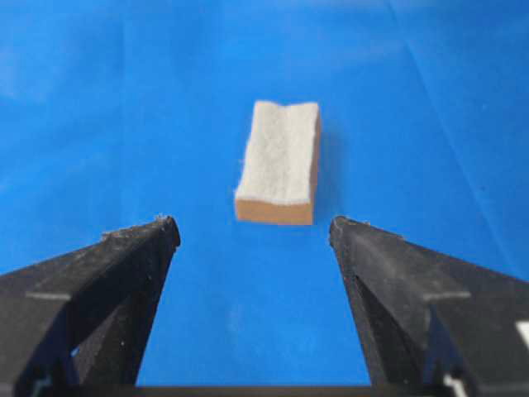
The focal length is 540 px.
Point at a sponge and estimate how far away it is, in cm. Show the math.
Pixel: (274, 193)
Edges: (245, 159), (316, 165)
Apparent size = √((316 − 245)² + (165 − 159)²) = 71 px
Actual size ≈ 5.5 cm
Depth = focal length × actual size ÷ apparent size = 540 × 5.5 ÷ 71 = 41.8 cm
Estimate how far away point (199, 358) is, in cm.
34.4
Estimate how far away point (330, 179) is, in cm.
42.8
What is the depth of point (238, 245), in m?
0.396
